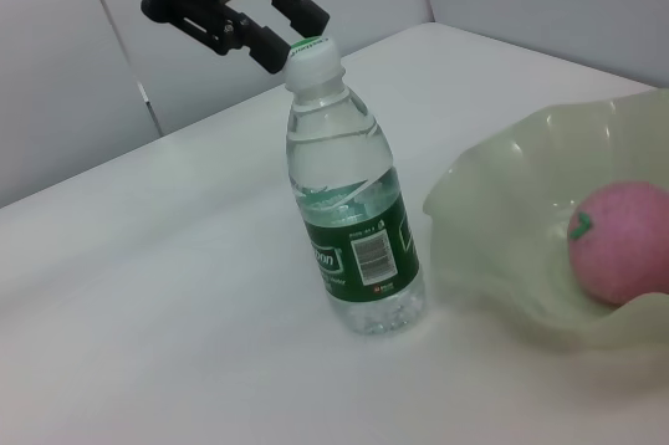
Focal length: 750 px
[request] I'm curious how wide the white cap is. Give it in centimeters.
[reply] 2.9
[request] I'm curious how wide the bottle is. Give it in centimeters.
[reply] 5.7
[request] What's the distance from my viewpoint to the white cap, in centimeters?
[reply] 38.5
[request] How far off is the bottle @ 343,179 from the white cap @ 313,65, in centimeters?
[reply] 6.5
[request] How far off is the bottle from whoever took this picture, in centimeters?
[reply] 40.5
